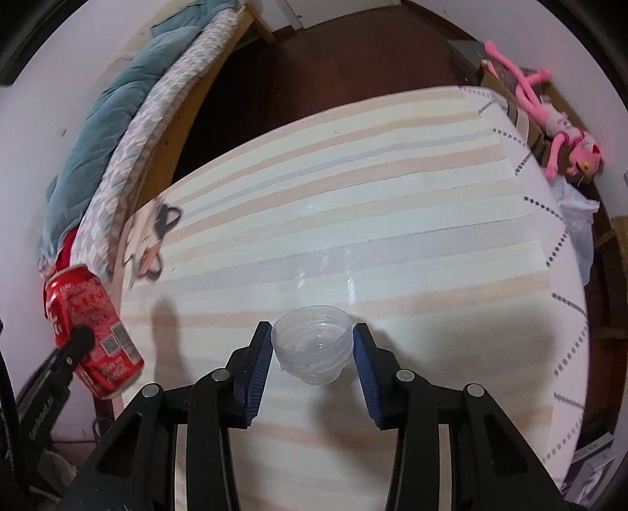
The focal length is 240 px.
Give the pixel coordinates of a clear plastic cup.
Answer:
[312,346]

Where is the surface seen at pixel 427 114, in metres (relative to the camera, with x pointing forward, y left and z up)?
(0.158, -0.097, 0.129)

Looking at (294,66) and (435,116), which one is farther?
(294,66)

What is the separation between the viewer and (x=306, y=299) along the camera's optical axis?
0.16m

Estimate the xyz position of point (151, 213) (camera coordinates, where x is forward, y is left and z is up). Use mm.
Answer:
(291, 234, 78)

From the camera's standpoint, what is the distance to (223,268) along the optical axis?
199mm

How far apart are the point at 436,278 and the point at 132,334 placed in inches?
13.31

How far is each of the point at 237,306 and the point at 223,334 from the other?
0.087 ft

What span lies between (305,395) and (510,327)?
136 mm

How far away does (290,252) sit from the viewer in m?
0.18

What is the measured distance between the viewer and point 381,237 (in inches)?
5.94

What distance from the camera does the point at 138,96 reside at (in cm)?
48.2

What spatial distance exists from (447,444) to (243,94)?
1.59 metres

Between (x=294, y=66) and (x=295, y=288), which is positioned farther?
(x=294, y=66)

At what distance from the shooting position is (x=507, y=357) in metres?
0.10

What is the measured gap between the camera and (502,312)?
0.11m

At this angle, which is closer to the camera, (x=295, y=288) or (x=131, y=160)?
(x=295, y=288)

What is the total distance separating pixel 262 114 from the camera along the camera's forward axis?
3.151 ft
